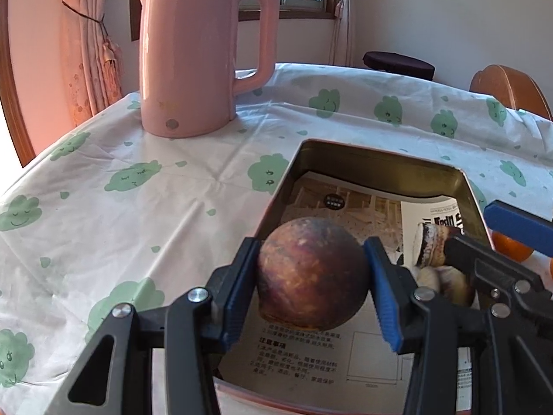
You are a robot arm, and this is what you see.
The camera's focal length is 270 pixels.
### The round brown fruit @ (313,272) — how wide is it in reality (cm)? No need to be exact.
About 4 centimeters, judging by the image.

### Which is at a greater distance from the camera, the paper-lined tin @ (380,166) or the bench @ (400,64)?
The farther one is the bench.

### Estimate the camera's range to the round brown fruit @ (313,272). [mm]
It's roughly 88 millimeters from the lens.

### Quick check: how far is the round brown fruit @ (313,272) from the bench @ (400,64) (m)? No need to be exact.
2.04 meters

